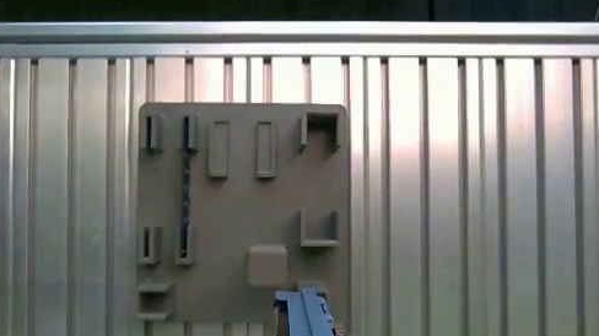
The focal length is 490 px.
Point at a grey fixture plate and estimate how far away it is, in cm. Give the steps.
Pixel: (246, 211)
Endpoints: (243, 104), (243, 323)
Span in pixels = 323 - 104 = 219 px
Actual span ~ 21.5 cm
Depth = focal length * actual span / span in pixels = 490 * 21.5 / 219 = 48.1 cm
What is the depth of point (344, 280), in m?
0.483
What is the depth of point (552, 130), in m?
0.491
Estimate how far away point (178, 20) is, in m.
1.302
